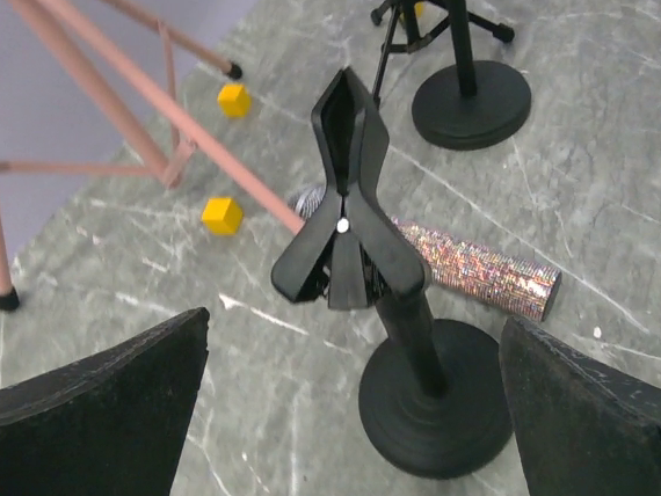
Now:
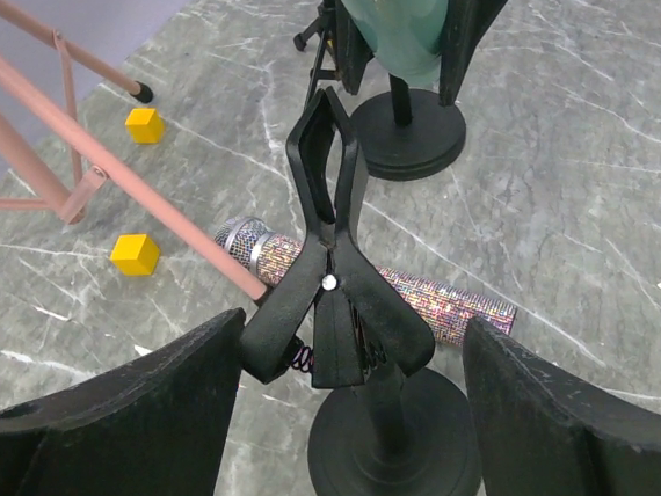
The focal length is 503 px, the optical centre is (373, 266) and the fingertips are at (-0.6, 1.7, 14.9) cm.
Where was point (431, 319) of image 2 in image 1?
[475, 279]
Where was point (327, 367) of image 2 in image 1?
[343, 295]
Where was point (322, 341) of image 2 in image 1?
[337, 273]
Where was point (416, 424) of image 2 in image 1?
[455, 374]
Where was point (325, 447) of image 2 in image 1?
[373, 390]
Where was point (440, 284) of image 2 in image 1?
[490, 249]
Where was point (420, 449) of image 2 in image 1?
[457, 396]
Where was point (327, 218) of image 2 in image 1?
[345, 173]
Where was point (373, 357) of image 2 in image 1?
[382, 290]
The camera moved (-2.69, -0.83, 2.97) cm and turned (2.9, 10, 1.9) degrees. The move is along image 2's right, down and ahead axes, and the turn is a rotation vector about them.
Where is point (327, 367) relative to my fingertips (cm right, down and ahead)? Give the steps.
Same point in image 1: (343, 295)
Lens distortion: small
Without the rotation = (343, 295) rotated by (-2.9, -10, -1.9) degrees = (254, 324)
Shift in x = 254 - 327 = -73 px
Pixels from centre = 254 - 373 = -119 px
Depth = (focal length * move right - pixels from centre * move ahead) / shift = (503 * (-2.69) - (-119) * 2.97) / (-73) = (-1353.07 - (-353.43)) / (-73) = -999.64 / (-73) = 13.7 cm
Right of the camera = (x - centre x) * depth / focal length = (327 - 373) * 13.7 / 503 = -1.3 cm
Down from the camera = (y - centre y) * depth / focal length = (367 - 266) * 13.7 / 503 = 2.8 cm
From the fingertips = (right, down, depth) - fingertips = (-1.3, 2.8, 13.7) - (-0.6, 1.7, 14.9) = (-0.7, 1.1, -1.2) cm
Would the fingertips close on that exact spot? yes
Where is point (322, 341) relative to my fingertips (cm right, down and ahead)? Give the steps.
Same point in image 1: (337, 273)
Lens distortion: small
Without the rotation = (337, 273) rotated by (-2.9, -10, -1.9) degrees = (247, 302)
Shift in x = 247 - 322 = -75 px
Pixels from centre = 247 - 373 = -126 px
Depth = (focal length * move right - pixels from centre * move ahead) / shift = (503 * (-2.69) - (-126) * 2.97) / (-75) = (-1353.07 - (-374.22)) / (-75) = -978.85 / (-75) = 13.1 cm
Right of the camera = (x - centre x) * depth / focal length = (322 - 373) * 13.1 / 503 = -1.3 cm
Down from the camera = (y - centre y) * depth / focal length = (341 - 266) * 13.1 / 503 = 2.0 cm
From the fingertips = (right, down, depth) - fingertips = (-1.3, 2.0, 13.1) - (-0.6, 1.7, 14.9) = (-0.7, 0.3, -1.8) cm
Would the fingertips close on that exact spot? maybe
